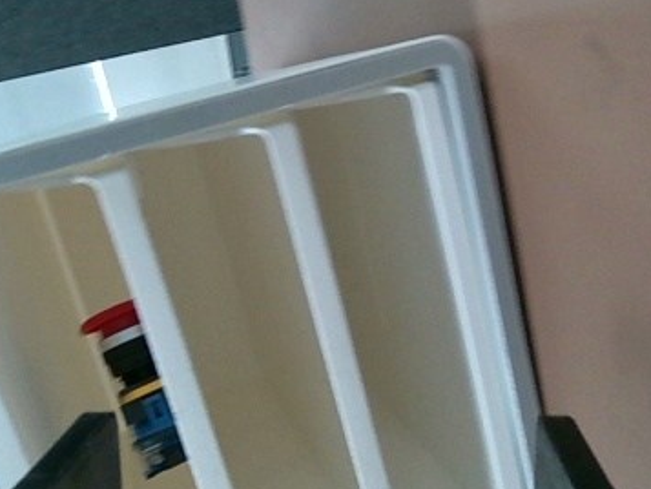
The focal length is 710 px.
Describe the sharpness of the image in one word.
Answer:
Blurry
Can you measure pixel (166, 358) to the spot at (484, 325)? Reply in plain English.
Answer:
About 14.4 cm, straight-line.
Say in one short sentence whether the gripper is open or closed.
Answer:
The gripper is open.
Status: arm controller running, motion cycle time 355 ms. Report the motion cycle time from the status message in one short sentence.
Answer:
The motion cycle time is 355 ms.
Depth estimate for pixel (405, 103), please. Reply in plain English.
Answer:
The camera is 30.7 cm from pixel (405, 103).
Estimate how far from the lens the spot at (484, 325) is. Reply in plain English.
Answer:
33.2 cm or so.
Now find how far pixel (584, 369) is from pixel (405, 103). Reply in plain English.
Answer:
Roughly 13.7 cm.
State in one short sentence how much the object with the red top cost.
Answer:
I can't tell its price from the photo.
